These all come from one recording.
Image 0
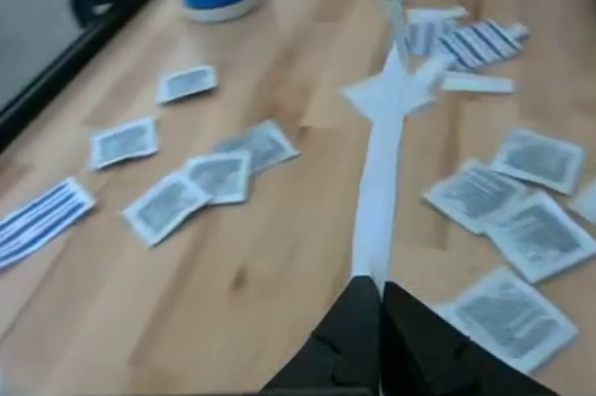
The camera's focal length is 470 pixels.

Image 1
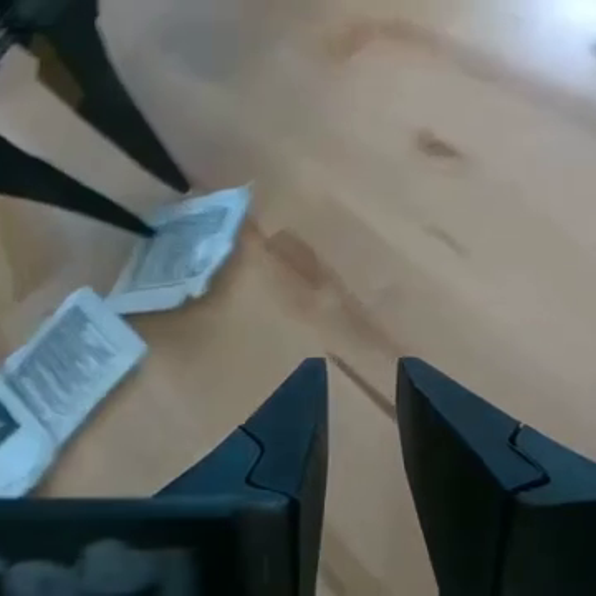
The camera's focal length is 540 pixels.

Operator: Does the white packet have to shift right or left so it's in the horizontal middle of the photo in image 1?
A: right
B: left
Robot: A
